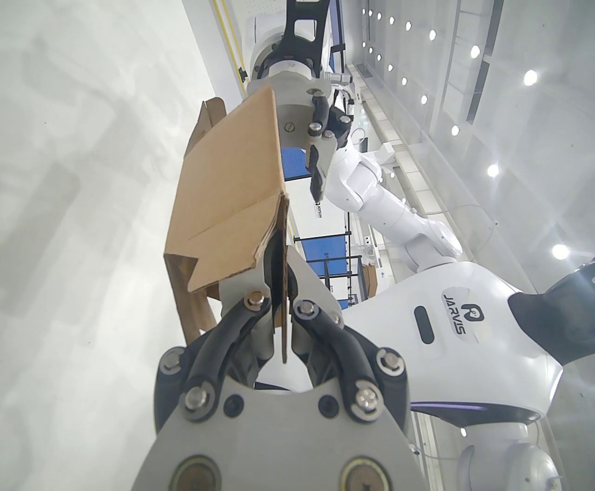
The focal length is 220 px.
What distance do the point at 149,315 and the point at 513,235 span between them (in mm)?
4934

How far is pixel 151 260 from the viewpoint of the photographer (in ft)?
0.990

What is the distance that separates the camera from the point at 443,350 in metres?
0.355

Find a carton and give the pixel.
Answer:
(227, 185)

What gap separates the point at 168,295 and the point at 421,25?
270.19 inches

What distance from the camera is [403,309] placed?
434 mm

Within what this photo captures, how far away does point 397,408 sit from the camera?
6.1cm

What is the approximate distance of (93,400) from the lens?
0.654 feet

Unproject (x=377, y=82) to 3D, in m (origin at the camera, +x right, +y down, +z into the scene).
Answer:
(2.654, -4.757, 6.110)

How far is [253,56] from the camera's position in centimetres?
21.7

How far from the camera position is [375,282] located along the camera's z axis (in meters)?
1.965

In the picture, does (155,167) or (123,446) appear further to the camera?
(155,167)

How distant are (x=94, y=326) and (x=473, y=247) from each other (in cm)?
556.3

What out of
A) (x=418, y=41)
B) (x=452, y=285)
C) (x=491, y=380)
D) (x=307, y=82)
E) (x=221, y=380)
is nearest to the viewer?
(x=221, y=380)

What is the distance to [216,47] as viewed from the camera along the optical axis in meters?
1.976

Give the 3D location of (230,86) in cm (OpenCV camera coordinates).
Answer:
(-55.1, -167.8, 223.2)

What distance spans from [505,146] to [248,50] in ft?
15.735

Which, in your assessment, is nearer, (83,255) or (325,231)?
(83,255)
